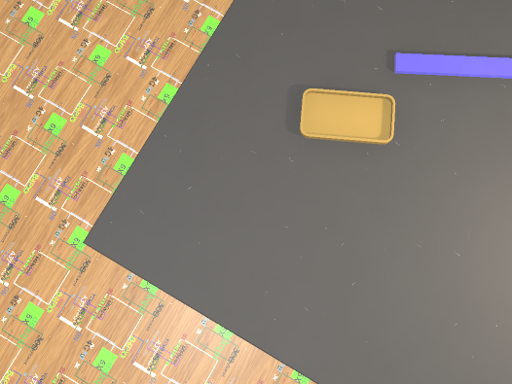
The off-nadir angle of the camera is 6°.
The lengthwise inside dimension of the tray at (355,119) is 4.9 in.
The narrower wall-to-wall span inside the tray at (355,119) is 2.5 in.
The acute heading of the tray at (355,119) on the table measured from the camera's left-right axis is 5°.
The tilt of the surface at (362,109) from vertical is 90°.
